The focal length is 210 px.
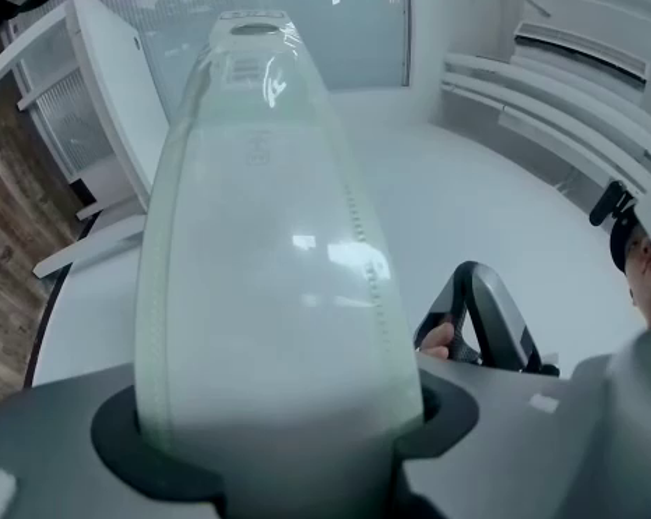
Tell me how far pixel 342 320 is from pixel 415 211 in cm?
87.1

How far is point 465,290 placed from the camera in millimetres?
144

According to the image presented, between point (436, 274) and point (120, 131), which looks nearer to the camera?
point (120, 131)

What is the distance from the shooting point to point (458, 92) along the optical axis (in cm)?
123.3

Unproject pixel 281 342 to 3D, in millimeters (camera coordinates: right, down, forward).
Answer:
(-14, 27, 65)

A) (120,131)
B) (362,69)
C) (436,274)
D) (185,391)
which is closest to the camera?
(185,391)

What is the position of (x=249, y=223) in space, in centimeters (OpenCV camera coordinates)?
(-2.9, -1.3, 7.5)

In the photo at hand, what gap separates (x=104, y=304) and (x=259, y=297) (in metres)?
0.82

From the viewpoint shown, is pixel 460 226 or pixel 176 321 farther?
pixel 460 226

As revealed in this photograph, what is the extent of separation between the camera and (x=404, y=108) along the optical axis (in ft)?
4.01

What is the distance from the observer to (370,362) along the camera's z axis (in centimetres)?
6.9

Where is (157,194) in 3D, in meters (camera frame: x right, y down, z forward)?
(-0.072, -0.028, 0.071)

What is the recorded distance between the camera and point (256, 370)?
0.198ft

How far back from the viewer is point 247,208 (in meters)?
0.08

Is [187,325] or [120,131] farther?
[120,131]

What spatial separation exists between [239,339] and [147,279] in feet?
0.14

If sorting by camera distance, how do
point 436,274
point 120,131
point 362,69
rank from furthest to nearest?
point 362,69, point 436,274, point 120,131

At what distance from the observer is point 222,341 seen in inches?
2.40

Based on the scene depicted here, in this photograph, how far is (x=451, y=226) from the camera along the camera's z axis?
2.587ft

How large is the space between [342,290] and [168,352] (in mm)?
64

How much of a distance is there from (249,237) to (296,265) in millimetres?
20

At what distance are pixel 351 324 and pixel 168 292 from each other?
6.5cm

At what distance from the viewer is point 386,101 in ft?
3.74
